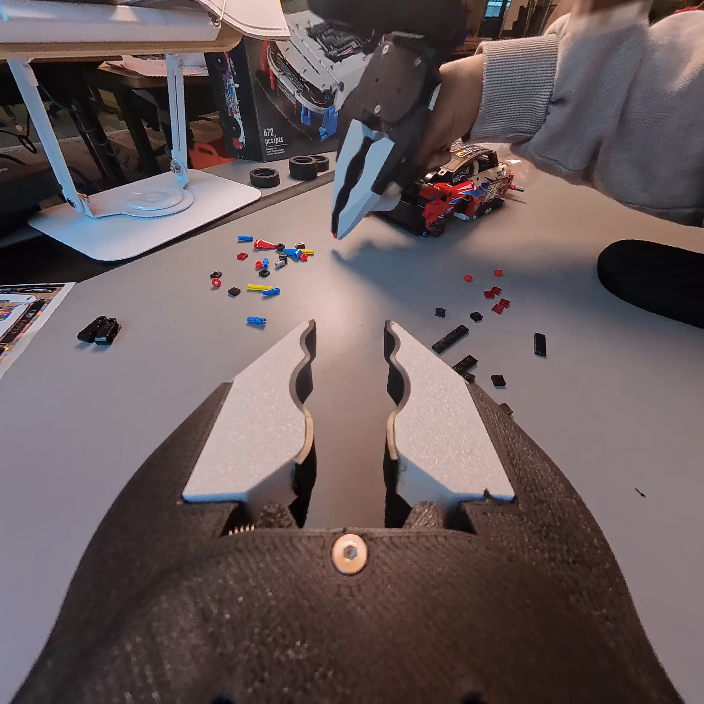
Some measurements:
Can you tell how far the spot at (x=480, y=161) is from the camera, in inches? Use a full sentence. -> The range from the camera to the spot at (x=480, y=161) is 15.1 in.
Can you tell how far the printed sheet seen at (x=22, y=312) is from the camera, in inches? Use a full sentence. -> The range from the camera to the printed sheet seen at (x=22, y=312) is 9.4 in.
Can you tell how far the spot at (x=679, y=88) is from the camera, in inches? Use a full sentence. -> The range from the camera to the spot at (x=679, y=88) is 9.0 in.
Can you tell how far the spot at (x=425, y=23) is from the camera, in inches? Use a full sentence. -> The range from the camera to the spot at (x=425, y=23) is 8.2 in.
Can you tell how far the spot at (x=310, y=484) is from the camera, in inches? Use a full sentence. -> The range from the camera to the spot at (x=310, y=484) is 6.3 in.
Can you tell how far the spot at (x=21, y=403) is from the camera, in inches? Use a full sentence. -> The range from the camera to the spot at (x=21, y=403) is 7.3 in.
